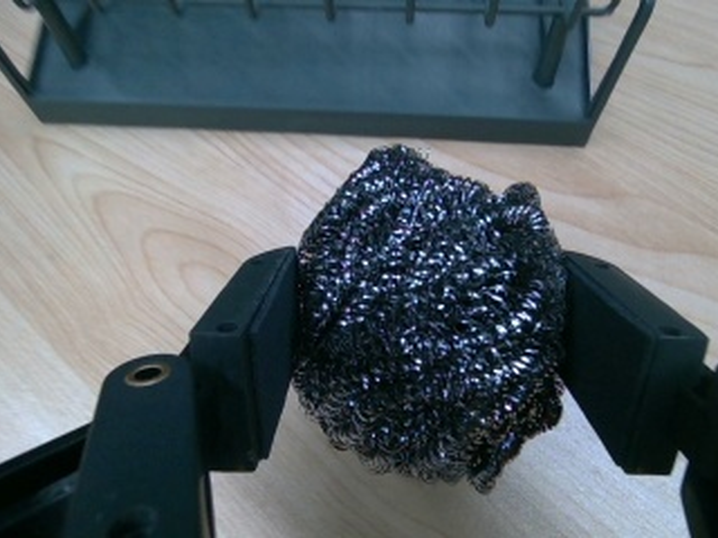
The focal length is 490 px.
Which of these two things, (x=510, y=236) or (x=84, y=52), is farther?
(x=84, y=52)

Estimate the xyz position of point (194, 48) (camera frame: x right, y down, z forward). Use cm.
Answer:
(-6.7, -9.1, 20.4)

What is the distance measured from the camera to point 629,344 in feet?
0.234

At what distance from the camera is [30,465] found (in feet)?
0.206

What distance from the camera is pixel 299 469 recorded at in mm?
136

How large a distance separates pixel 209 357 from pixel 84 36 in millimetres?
198

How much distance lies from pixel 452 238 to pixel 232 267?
0.346 ft

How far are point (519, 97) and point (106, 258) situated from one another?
0.165 meters

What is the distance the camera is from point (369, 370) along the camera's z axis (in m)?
0.080

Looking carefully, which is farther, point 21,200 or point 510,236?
point 21,200

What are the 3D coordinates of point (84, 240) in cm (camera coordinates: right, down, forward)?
(-9.9, -1.0, 18.0)

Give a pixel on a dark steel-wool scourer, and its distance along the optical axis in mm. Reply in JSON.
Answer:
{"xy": [431, 314], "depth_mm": 80}

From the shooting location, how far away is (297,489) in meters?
0.134

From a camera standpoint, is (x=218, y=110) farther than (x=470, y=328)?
Yes

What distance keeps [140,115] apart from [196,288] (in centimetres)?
8.5

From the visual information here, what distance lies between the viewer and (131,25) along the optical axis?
0.208 m

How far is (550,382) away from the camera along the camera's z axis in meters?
0.081

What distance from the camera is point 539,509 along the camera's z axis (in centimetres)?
12.7
